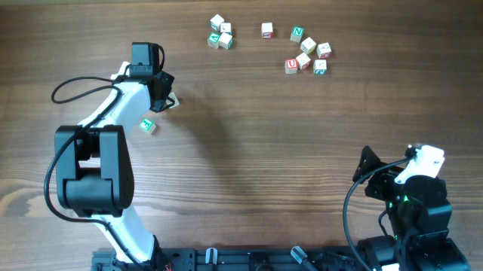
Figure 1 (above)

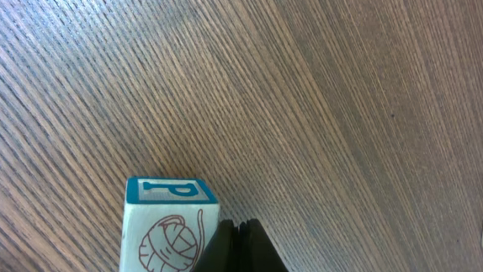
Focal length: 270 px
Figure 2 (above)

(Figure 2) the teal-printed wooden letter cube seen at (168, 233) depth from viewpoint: 0.083 meters
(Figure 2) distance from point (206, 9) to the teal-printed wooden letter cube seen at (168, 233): 0.084 meters
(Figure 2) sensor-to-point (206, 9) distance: 0.107 meters
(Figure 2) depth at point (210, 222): 0.087 meters
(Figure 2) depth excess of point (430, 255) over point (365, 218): 0.025 meters
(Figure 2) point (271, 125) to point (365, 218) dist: 0.081 meters
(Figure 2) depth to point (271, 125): 0.124 meters
